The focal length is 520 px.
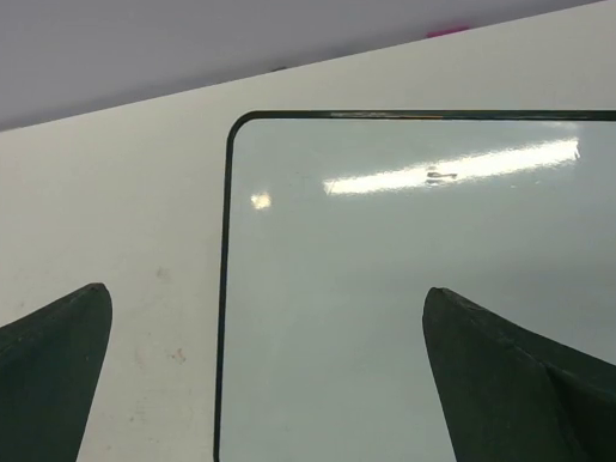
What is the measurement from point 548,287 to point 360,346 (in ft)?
0.41

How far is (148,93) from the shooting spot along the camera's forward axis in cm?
69.7

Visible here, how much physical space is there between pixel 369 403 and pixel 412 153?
0.17 meters

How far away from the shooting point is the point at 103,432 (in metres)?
0.49

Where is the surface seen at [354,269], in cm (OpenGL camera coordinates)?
(3.2, -2.7, -35.9)

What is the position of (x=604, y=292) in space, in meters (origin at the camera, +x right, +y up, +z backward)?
(0.166, -0.034, -0.299)

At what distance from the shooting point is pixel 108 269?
1.915 feet

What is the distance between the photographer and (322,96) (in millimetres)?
598

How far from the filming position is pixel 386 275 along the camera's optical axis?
351 mm

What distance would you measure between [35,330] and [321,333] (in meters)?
0.28

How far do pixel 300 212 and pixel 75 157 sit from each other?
0.45 meters

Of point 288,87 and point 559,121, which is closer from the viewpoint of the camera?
point 559,121

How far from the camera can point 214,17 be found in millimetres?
580

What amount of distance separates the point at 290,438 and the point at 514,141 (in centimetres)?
25.9

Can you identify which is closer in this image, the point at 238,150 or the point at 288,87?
the point at 238,150

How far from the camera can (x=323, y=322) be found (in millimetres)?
371

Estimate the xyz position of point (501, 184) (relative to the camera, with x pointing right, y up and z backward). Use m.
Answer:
(0.115, 0.027, -0.317)

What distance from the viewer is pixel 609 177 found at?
0.963 ft

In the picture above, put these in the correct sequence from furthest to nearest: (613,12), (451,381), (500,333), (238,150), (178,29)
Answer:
1. (178,29)
2. (613,12)
3. (238,150)
4. (451,381)
5. (500,333)

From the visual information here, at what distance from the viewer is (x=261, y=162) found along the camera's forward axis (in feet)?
1.25

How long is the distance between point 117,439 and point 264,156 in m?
0.32

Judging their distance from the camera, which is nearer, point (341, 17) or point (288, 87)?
point (341, 17)

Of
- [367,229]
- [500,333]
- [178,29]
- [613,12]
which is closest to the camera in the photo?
[500,333]
